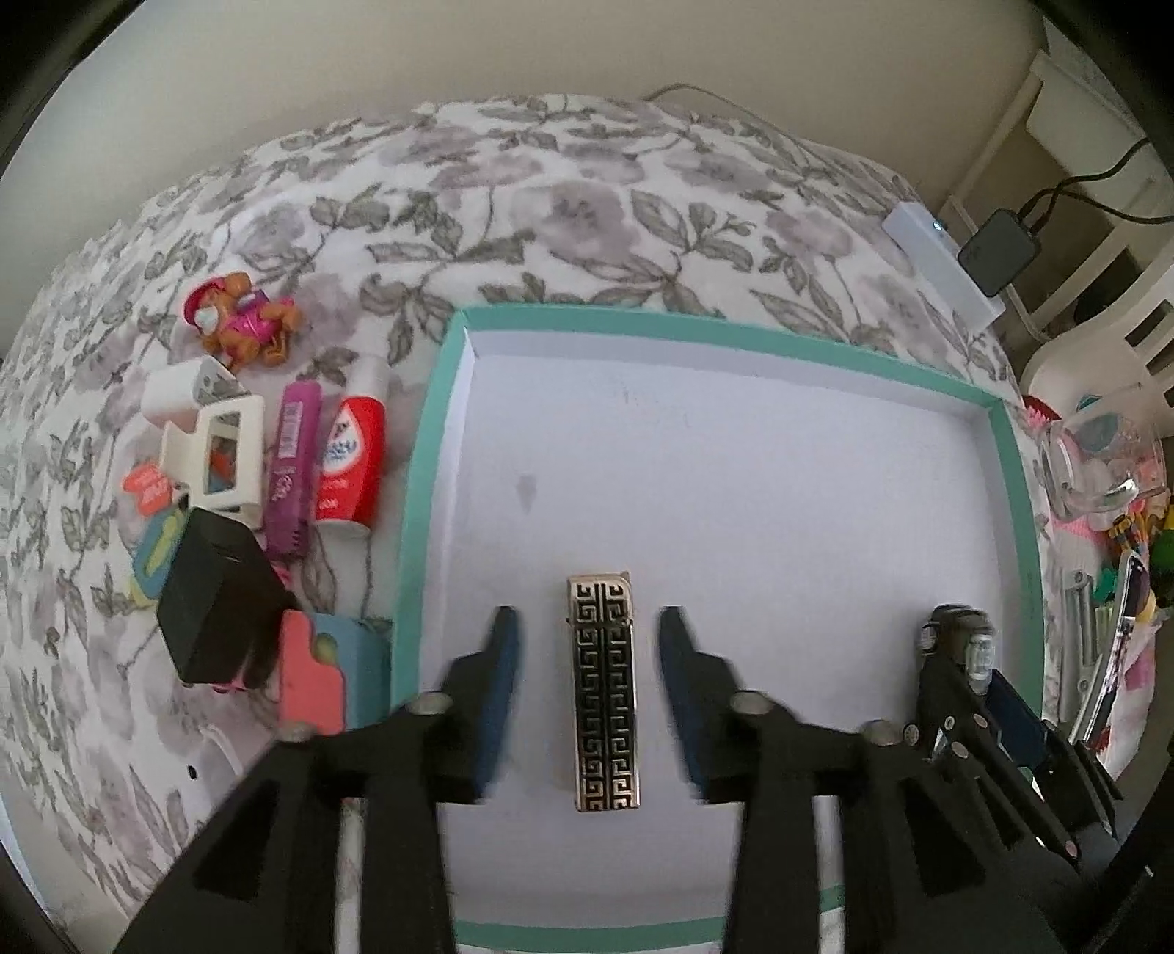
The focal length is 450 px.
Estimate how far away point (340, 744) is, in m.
0.064
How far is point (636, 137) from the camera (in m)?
0.254
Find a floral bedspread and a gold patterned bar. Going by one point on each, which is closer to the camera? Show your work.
Floral bedspread: at (389, 223), depth: about 21.3 cm
Gold patterned bar: at (601, 597), depth: about 14.2 cm
Comparison: 14.2 < 21.3
Answer: gold patterned bar
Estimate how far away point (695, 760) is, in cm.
6.9
